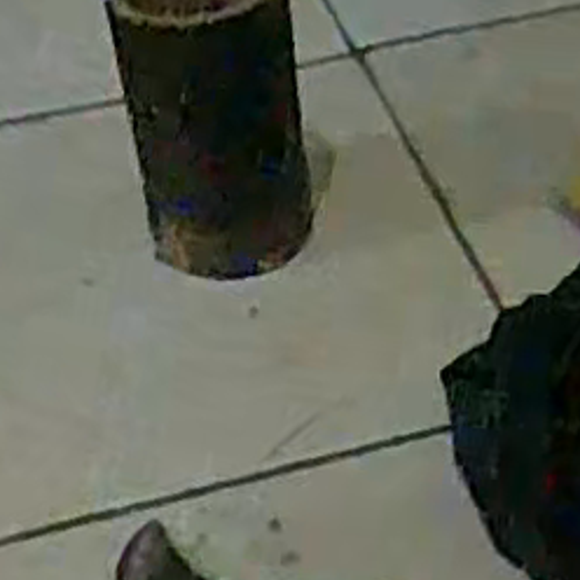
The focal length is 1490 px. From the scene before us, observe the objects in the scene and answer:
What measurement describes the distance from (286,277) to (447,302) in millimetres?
86

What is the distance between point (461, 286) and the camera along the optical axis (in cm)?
78.4

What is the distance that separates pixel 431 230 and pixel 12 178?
0.235 metres

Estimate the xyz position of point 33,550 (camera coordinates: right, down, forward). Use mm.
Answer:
(-113, 116, 668)

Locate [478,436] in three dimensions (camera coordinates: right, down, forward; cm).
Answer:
(8.8, 6.8, 69.2)

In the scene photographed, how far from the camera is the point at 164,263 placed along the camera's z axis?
794mm

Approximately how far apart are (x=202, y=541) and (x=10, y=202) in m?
0.247

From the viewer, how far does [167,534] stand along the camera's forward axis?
2.208ft

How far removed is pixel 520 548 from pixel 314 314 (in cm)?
18.8

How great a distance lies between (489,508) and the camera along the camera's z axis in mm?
672

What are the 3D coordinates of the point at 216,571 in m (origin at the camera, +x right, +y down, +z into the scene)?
(-0.032, 0.124, 0.657)

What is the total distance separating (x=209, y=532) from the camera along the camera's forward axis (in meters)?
0.679

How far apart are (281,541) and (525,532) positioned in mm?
110

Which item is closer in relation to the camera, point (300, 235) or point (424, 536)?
point (424, 536)

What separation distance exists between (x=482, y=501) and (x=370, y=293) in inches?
6.09

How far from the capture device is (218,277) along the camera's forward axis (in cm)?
78.9

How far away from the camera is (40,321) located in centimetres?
78.2

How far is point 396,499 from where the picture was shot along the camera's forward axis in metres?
0.683

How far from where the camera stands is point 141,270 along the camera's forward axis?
801mm

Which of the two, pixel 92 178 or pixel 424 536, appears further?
pixel 92 178
